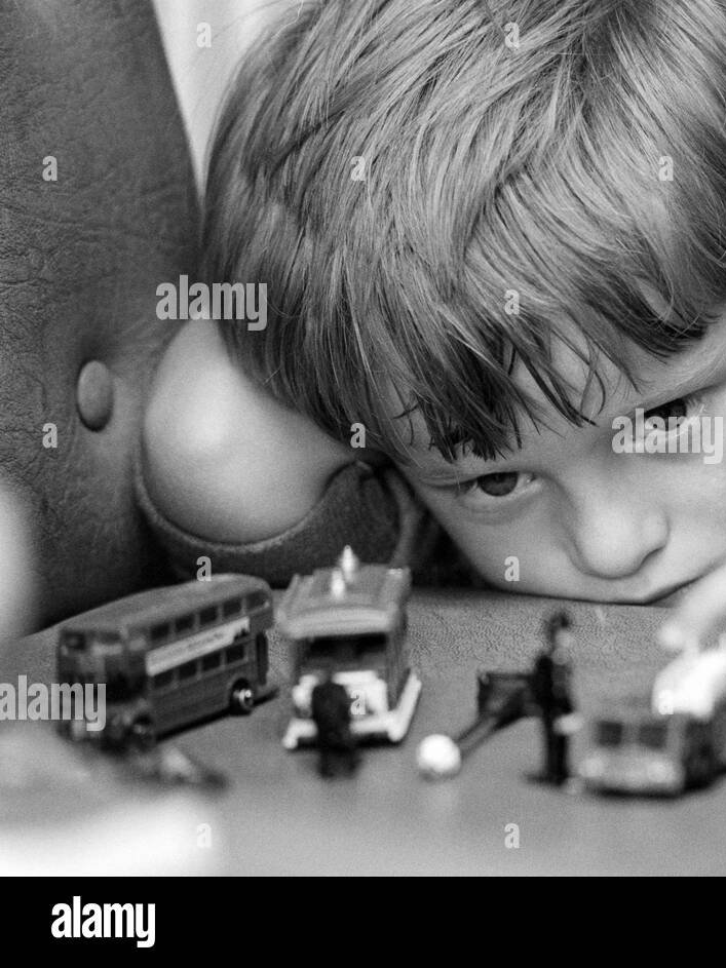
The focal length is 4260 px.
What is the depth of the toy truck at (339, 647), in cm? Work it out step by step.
Edges: (352, 551), (353, 740)
Actual size ≈ 4.7 cm
Apparent size = √((353 − 352)² + (740 − 551)²) = 189 px
Distance = focal length × actual size / apparent size = 4260 × 4.7 / 189 = 105.9 cm
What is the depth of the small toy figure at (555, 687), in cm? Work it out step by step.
Edges: (552, 612), (555, 787)
Actual size ≈ 4.3 cm
Apparent size = √((555 − 552)² + (787 − 612)²) = 175 px
Distance = focal length × actual size / apparent size = 4260 × 4.3 / 175 = 104.7 cm
